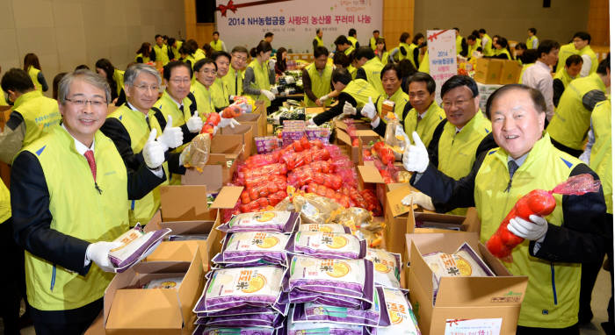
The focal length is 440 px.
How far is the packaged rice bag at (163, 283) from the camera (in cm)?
187.9
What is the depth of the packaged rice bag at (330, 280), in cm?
161.3
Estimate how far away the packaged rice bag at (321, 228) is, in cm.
218.4
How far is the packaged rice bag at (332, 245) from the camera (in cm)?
189.7
